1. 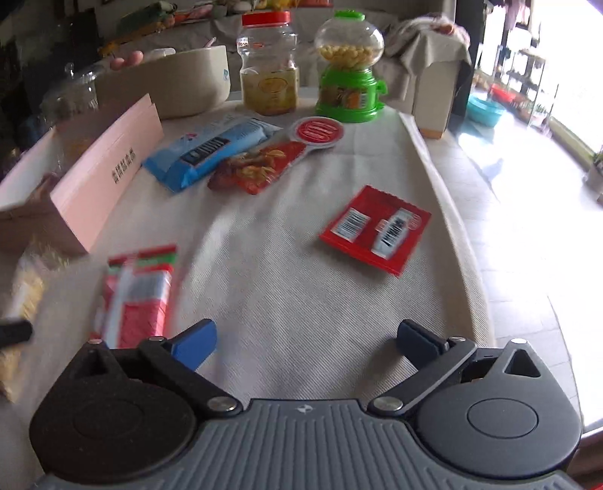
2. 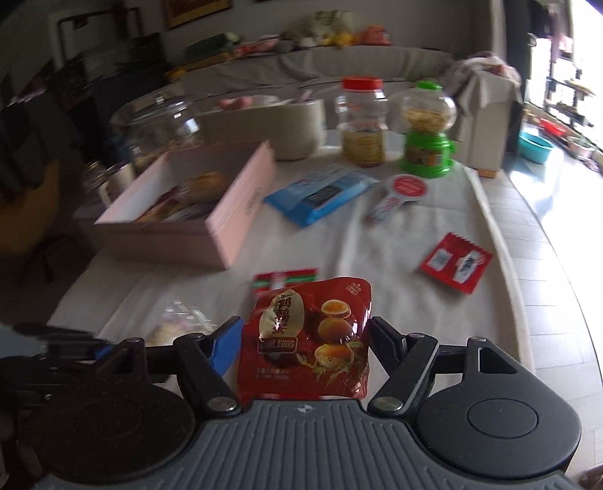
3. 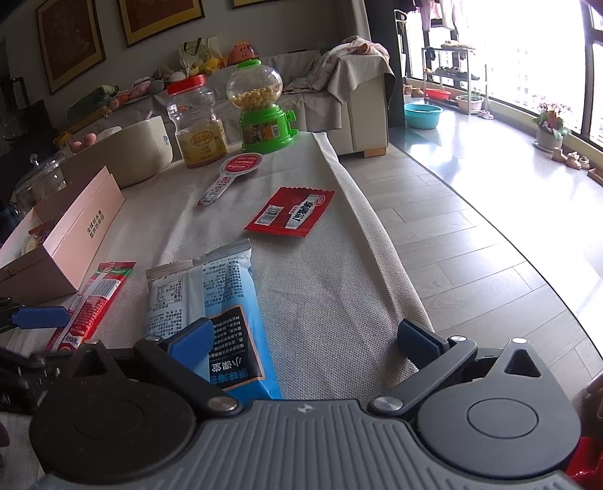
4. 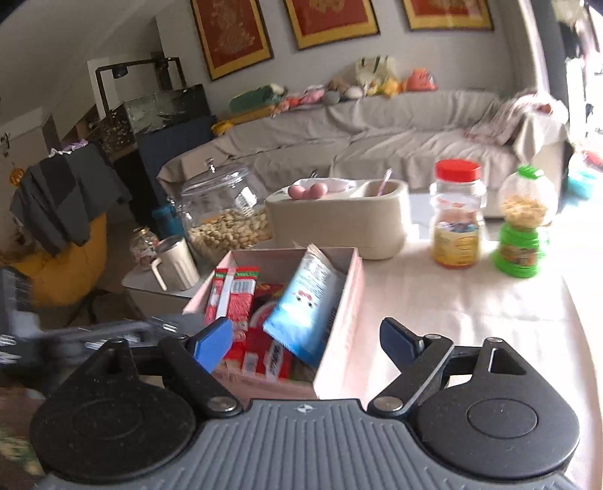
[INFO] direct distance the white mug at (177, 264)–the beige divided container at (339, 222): 477 millimetres
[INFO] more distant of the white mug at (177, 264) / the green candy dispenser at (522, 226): the white mug
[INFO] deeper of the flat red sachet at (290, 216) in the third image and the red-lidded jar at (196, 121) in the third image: the red-lidded jar
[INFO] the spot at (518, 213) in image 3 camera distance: 1007 millimetres
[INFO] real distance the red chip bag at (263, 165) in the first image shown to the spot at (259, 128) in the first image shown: 73 millimetres
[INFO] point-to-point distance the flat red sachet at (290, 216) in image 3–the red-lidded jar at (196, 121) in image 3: 269 millimetres
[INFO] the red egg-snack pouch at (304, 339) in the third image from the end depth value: 112 millimetres
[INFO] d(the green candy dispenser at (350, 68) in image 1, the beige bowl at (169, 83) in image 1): 248 millimetres
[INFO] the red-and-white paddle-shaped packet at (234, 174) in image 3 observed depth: 331 millimetres
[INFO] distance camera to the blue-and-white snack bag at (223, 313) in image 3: 161 millimetres
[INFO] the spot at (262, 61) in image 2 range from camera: 1744 millimetres
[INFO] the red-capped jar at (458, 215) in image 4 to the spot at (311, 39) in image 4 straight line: 2170 millimetres
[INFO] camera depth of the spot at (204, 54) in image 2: 1753 millimetres
